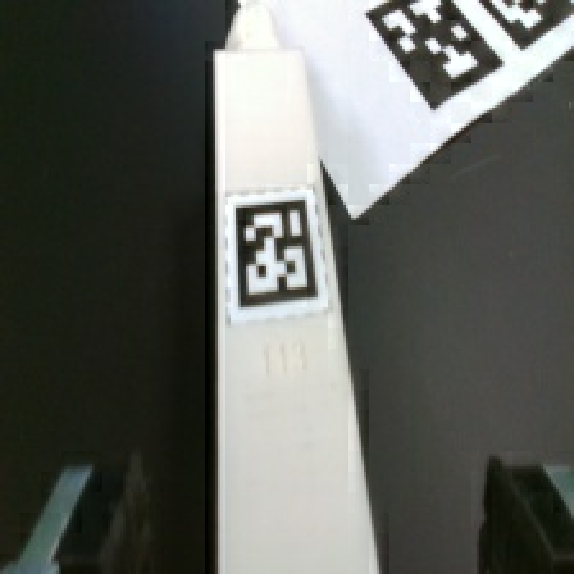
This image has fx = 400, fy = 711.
### Could you estimate how far the spot at <103, 216> is from the camera? (in meters) A rough figure will do.
0.15m

### What's the camera's distance to the spot at <114, 367>? (in meters) A rough figure will do.
0.13m

### What distance separates the spot at <57, 447> from the camera? (in meters) A rough figure will do.
0.12m

### Camera-to-spot at <477, 370> range? (in meters) A rough figure will do.
0.13m

### How far away does the spot at <267, 39> sit from the point where this was shot? (in meters) A rough figure will do.
0.15m

### How far away does the spot at <198, 216> sit from the point where this was shot? (in meters) A rough figure will do.
0.15m

### How far is the spot at <103, 216> to the spot at <114, 367>? (in meters) A rough figure will do.
0.04m

### Work out how far the spot at <203, 201> is from the camera's viewpoint. (in meters) A rough figure will do.
0.15m

